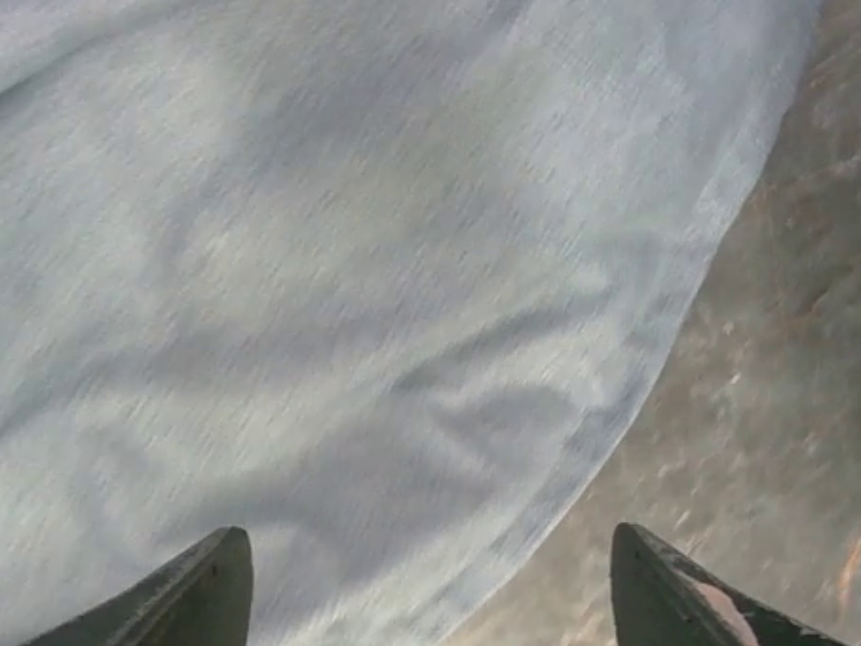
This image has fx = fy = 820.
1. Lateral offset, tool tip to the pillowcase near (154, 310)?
Left by 9.7 centimetres
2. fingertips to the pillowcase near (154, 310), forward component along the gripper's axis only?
About 14.0 centimetres
